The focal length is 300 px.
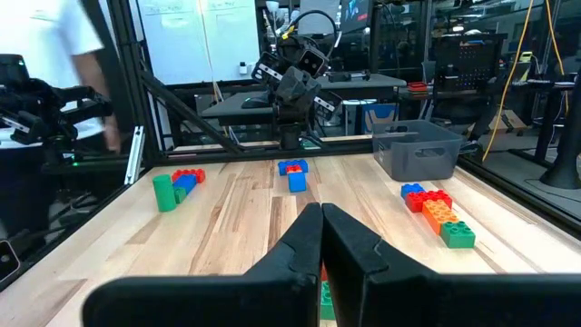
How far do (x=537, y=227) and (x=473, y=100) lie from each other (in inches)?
96.86

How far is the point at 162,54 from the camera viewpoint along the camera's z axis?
9.871 ft

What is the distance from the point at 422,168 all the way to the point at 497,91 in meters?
2.250

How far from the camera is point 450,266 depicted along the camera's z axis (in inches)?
13.84

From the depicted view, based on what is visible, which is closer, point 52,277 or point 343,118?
point 52,277

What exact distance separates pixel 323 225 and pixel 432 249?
35.6 cm

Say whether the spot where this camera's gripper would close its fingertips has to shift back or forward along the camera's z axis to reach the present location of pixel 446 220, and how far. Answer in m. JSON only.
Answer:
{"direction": "forward", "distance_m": 0.305}

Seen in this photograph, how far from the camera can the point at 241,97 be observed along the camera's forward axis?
55.26 inches

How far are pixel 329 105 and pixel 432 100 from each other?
6.989 ft

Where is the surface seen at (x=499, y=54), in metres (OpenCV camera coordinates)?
(1.523, -0.823, 2.194)

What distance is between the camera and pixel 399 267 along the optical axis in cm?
6.1

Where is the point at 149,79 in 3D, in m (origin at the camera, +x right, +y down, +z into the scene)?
(-0.344, -0.199, 0.687)

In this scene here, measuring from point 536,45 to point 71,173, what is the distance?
11.817 ft

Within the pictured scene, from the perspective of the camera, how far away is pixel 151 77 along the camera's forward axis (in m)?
0.691

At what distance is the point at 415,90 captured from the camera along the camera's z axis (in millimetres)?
2294

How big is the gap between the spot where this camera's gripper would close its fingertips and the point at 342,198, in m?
0.438

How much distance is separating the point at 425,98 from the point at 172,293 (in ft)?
8.355

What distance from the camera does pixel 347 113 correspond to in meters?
3.605

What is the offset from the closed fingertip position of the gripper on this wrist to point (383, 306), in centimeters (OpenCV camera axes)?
(0.4, 0.6, -5.9)

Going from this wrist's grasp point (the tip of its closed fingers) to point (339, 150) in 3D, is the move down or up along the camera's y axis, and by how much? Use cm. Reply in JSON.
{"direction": "up", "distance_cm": 5.6}

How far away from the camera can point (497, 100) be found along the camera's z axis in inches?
97.97

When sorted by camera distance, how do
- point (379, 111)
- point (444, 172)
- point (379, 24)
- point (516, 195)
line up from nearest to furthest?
point (516, 195), point (444, 172), point (379, 24), point (379, 111)

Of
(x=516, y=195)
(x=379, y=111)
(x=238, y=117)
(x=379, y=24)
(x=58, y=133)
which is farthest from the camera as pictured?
(x=379, y=111)

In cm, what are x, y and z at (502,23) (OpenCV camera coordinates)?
(229.2, -157.6, 325.7)

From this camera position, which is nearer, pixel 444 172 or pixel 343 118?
pixel 444 172

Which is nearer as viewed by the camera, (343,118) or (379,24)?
(379,24)

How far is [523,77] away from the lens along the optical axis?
2.644 meters
